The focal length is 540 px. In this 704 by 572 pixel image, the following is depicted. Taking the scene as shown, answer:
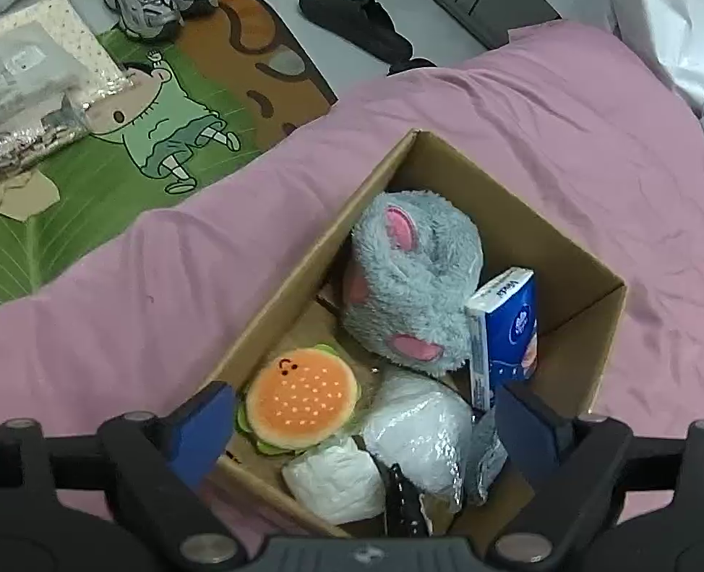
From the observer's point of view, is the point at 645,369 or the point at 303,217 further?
the point at 645,369

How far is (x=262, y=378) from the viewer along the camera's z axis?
0.253m

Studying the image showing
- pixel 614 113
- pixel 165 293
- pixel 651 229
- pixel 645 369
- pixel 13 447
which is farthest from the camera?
pixel 614 113

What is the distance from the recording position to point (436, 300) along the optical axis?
0.852 feet

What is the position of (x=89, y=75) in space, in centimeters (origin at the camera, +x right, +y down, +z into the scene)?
(-46.4, -36.3, 81.3)

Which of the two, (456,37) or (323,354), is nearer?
(323,354)

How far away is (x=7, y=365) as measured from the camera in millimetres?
240

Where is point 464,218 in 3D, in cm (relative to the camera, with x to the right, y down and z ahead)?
(6.1, -3.6, 28.6)

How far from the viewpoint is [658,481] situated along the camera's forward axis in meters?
0.084

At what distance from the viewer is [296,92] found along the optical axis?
96.7cm

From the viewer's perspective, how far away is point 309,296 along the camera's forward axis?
289mm

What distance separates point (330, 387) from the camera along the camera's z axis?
25.6 centimetres

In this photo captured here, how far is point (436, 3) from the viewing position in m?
1.269

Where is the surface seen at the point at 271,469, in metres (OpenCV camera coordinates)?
(-0.041, 0.093, 0.261)

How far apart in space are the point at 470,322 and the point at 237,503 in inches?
5.81

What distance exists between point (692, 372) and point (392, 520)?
28.7 cm

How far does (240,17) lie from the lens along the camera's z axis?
3.346 feet

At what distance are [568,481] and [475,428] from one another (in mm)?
197

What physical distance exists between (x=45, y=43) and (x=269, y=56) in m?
0.443

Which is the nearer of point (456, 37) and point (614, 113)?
point (614, 113)

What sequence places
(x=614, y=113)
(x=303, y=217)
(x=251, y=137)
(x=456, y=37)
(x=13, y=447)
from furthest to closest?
(x=456, y=37)
(x=251, y=137)
(x=614, y=113)
(x=303, y=217)
(x=13, y=447)

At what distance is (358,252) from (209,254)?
90 millimetres

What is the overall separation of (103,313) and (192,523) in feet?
0.758
